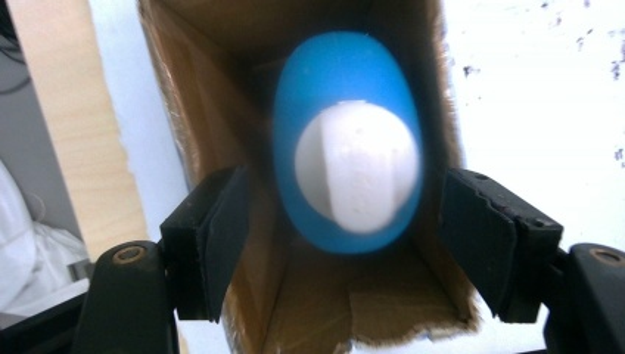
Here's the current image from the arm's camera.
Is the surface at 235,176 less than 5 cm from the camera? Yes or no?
No
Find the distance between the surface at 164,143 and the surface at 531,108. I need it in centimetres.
31.7 cm
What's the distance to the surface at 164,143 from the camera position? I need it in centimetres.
28.9 cm
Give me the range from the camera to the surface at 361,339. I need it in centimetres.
12.8 cm
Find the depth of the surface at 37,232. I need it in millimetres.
1012 mm
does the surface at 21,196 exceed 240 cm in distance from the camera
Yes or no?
No
